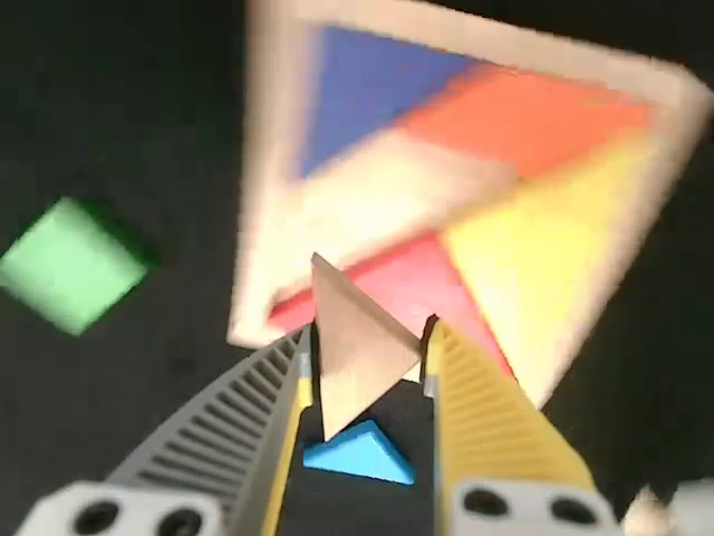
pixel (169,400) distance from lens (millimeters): 209
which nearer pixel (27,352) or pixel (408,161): pixel (408,161)
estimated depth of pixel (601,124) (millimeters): 152
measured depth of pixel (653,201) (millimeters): 163
